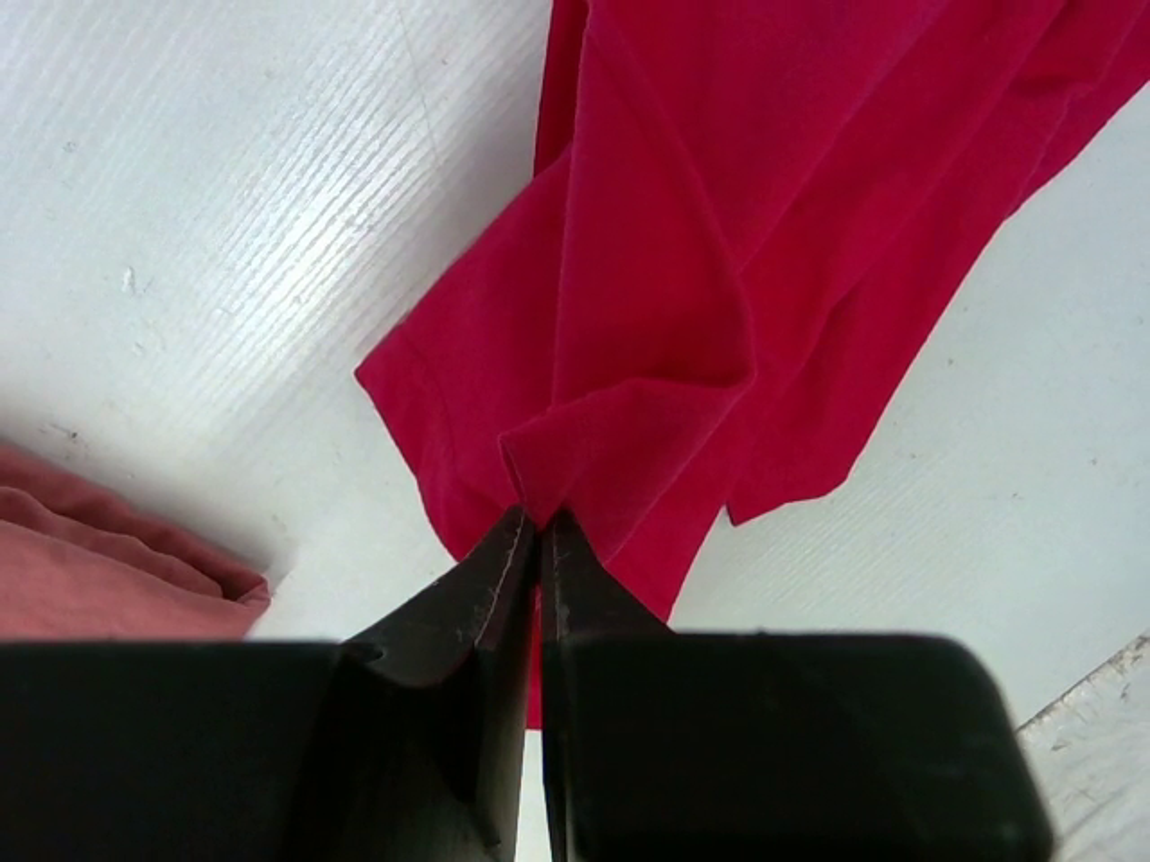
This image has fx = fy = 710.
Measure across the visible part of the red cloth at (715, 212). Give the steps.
Real size ≈ 15.4 cm
Edge pixels: (545, 83), (910, 360)
Size in pixels = √((910 - 545)² + (360 - 83)²) = 458 px
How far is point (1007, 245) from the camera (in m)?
0.25
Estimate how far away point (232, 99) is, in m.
0.20
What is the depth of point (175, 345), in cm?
22.6
